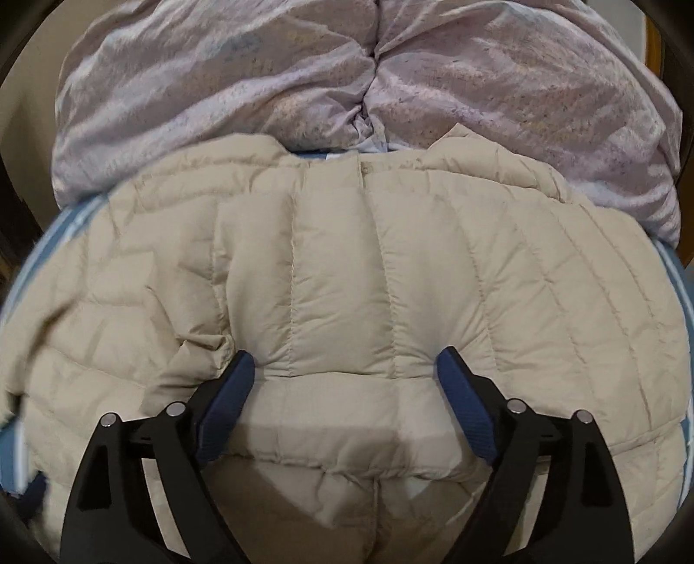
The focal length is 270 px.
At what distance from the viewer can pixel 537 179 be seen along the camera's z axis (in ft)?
0.62

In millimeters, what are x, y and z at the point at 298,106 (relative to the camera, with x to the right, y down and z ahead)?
(-48, -176, 224)

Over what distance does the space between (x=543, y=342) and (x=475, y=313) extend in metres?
0.04

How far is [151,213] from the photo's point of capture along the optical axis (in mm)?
171

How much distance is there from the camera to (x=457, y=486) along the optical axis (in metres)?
0.07

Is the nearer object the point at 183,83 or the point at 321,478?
the point at 321,478

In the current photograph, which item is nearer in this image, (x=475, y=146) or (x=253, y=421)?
(x=253, y=421)

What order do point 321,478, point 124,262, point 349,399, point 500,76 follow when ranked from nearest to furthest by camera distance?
1. point 321,478
2. point 349,399
3. point 124,262
4. point 500,76

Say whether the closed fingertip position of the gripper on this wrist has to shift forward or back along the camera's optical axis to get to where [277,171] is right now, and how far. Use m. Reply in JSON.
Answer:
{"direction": "forward", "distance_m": 0.063}

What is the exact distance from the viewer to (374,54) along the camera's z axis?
8.88 inches

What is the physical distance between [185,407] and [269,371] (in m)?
0.04

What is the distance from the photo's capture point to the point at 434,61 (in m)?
0.19

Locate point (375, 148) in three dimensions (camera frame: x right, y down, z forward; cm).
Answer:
(3.1, -14.3, 25.8)

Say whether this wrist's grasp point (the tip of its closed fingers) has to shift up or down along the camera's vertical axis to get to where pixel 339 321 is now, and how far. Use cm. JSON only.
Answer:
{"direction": "up", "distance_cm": 2.0}

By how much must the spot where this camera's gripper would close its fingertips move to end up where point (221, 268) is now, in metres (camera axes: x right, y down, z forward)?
(-0.067, -0.044, 0.000)

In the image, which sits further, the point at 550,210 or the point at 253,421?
the point at 550,210

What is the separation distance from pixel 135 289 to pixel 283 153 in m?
0.16

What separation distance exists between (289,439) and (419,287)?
0.09 metres

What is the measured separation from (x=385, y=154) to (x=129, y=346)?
0.24m

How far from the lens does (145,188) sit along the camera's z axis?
183 millimetres

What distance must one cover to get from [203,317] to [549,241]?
204 mm

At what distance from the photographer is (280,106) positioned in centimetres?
22.3

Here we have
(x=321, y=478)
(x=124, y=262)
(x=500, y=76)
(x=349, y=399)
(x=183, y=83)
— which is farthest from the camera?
(x=183, y=83)

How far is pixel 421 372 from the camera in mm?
106

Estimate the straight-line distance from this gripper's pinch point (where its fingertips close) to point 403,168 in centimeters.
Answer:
14.3

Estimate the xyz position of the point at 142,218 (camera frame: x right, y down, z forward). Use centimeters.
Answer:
(-16.9, -5.3, 16.9)

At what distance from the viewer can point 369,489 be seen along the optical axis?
0.241 feet
